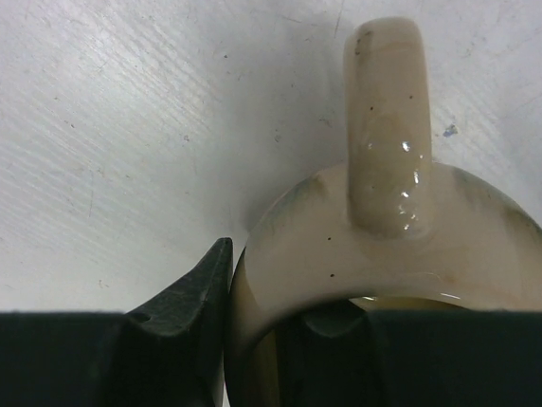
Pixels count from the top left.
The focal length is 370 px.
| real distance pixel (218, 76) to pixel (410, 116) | 8.5 centimeters. |
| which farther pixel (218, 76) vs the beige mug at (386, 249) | Pixel (218, 76). |
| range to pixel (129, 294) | 18.8 centimeters. |
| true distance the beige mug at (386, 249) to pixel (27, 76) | 13.8 centimeters. |
